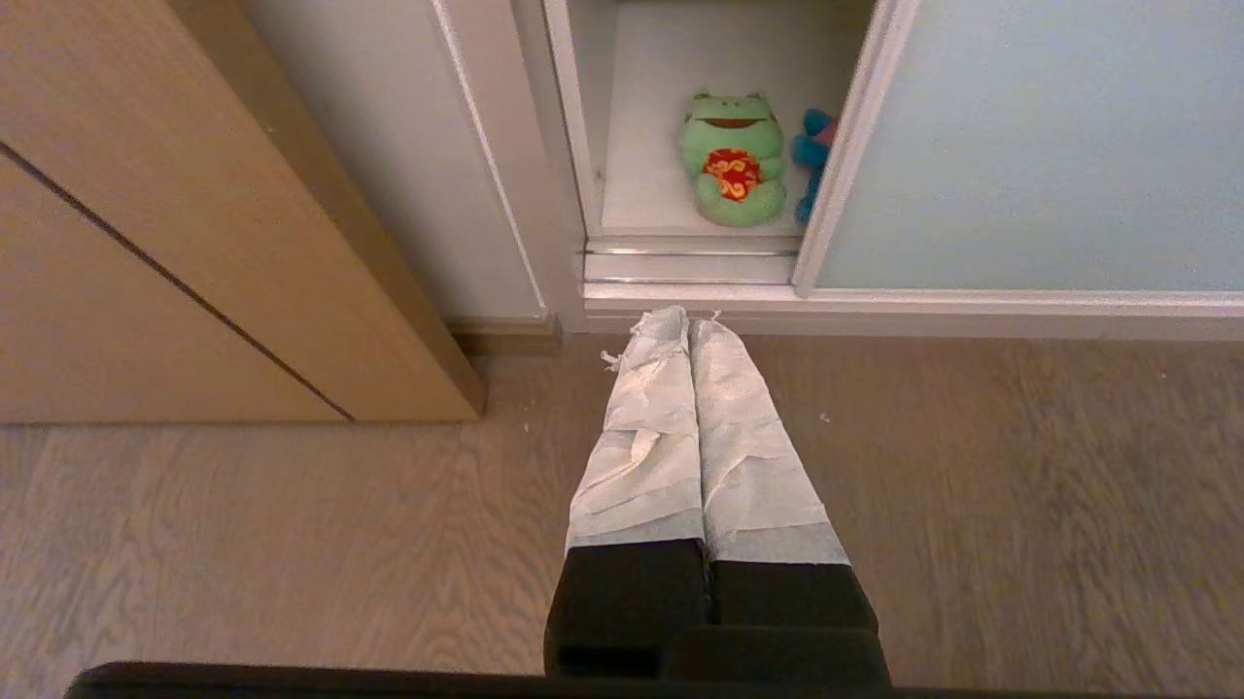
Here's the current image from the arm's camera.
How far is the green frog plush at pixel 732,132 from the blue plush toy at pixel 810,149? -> Looks like 10.2 cm.
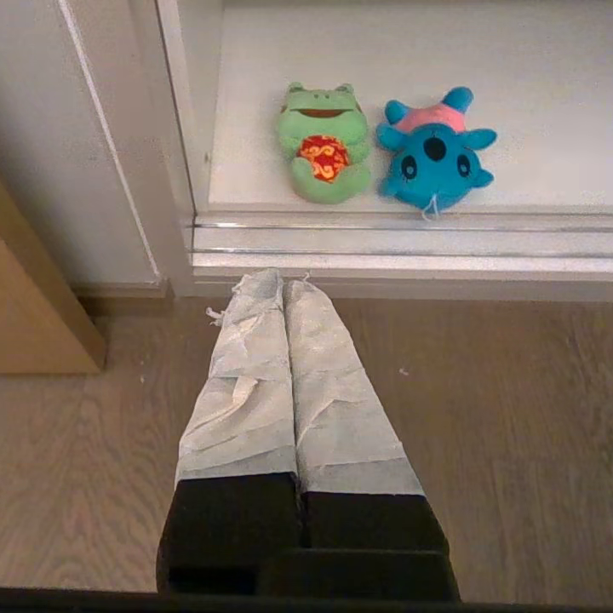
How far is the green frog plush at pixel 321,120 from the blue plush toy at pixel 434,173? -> Looks like 16.8 cm.
